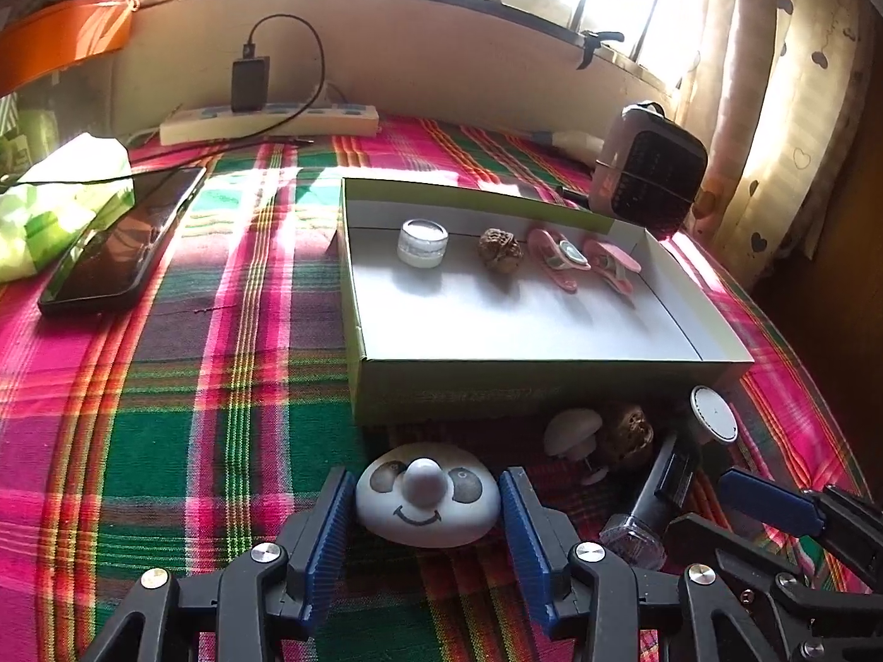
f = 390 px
**Relative to the white smiley-face toy, does the dark phone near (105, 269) belong to the background or the foreground of the shot?
Options: the background | the foreground**
the background

**If I'm facing the camera, should I look to my left or right of the dark phone to find the white smiley-face toy?
Options: left | right**
left

**To make the walnut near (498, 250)'s bounding box enclose the dark phone as well, do you extend it on the left or right side?
Options: left | right**
left

**After applying np.flipud to the image, which would appear lower, the dark phone or the white smiley-face toy?
Options: the dark phone | the white smiley-face toy**
the dark phone

